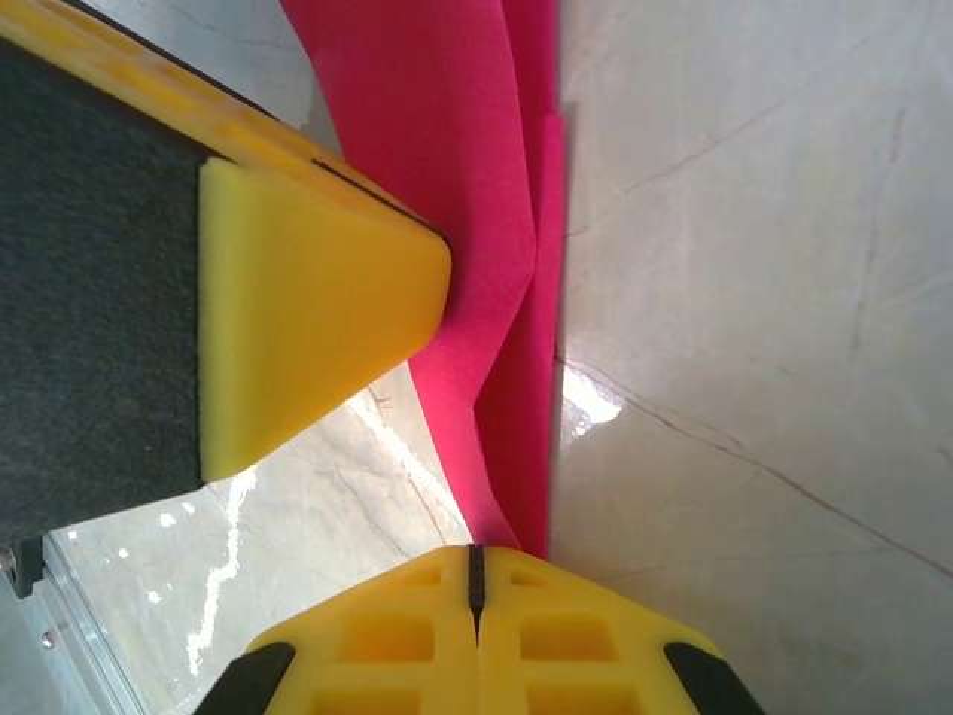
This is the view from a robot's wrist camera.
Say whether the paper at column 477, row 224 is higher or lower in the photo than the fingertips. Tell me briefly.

In the photo, the paper at column 477, row 224 appears higher than the fingertips.

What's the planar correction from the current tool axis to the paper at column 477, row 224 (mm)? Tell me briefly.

The move is 0 mm to the left and 53 mm up.

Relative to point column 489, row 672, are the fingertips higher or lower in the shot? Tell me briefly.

In the shot, the fingertips appear higher than point column 489, row 672.

